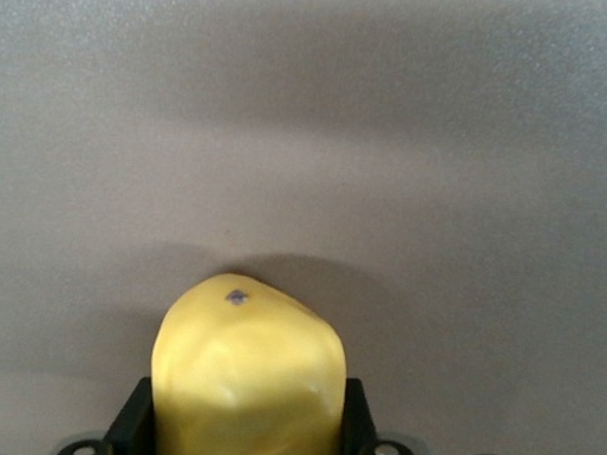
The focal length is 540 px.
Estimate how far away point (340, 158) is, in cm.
15.0
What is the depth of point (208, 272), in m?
0.17
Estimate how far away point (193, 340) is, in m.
0.13
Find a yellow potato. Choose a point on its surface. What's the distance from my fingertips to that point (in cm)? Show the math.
Where the fingertips would meet: at (250, 429), depth: about 16.4 cm
Yellow potato: at (247, 366), depth: about 12.8 cm
Ahead = object depth - fingertip depth = 12.8 - 16.4 = -3.6 cm
Right of the fingertips: about 0.2 cm
Down from the fingertips: about -2.9 cm
Straight-line distance = sqrt(ahead^2 + right^2 + down^2) = sqrt((-3.6)^2 + 0.2^2 + (-2.9)^2) = 4.6 cm
